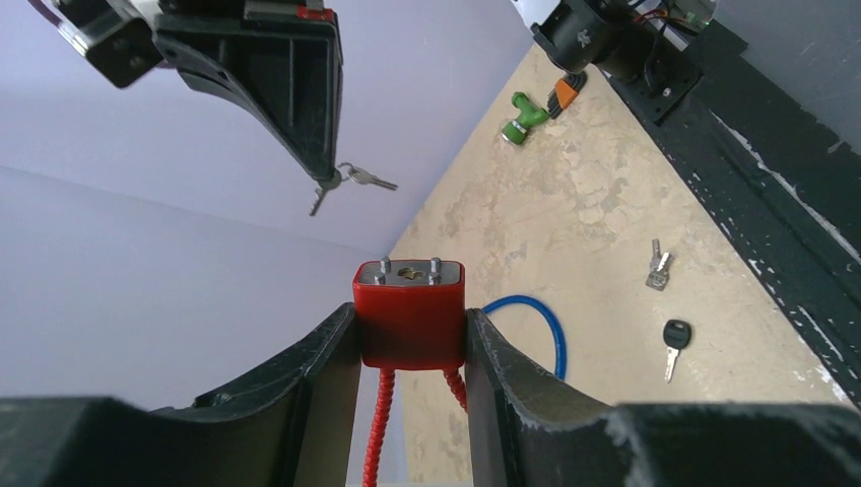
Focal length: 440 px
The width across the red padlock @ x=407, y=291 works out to 0.03 m.
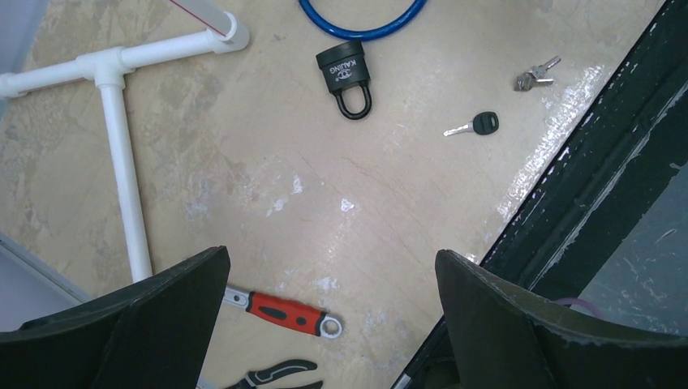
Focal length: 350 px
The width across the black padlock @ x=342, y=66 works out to 0.05 m.
